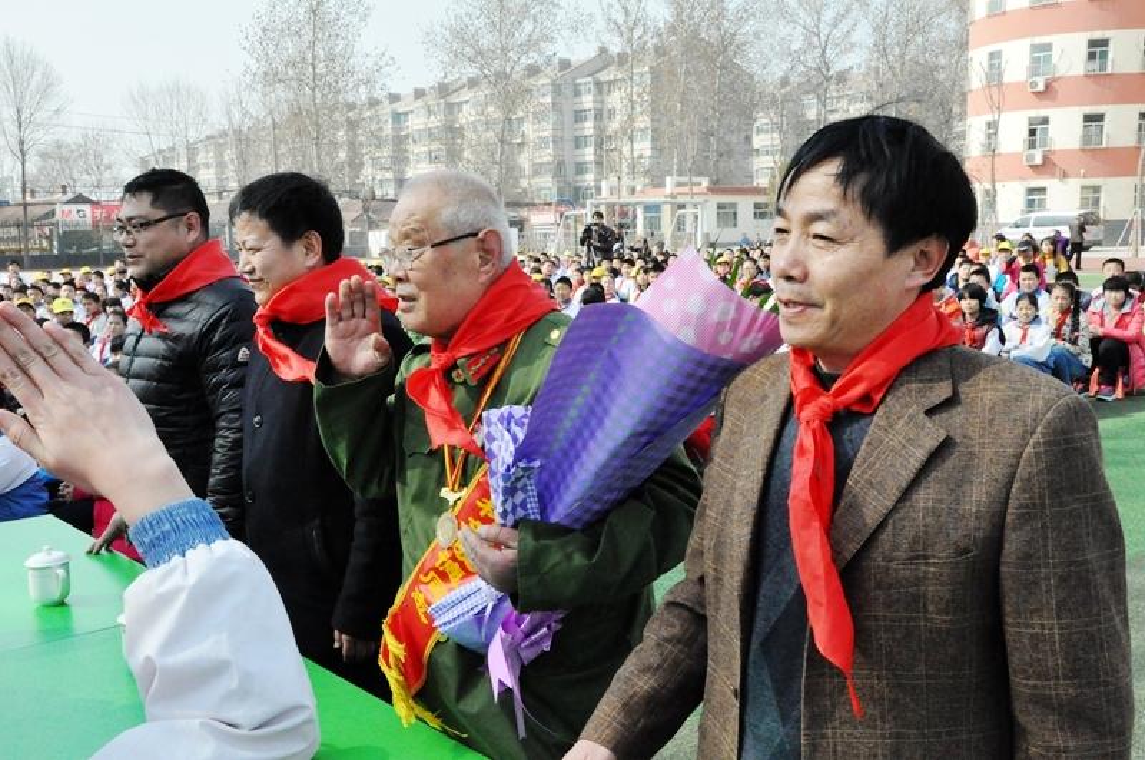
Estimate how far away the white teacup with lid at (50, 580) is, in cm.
249.2
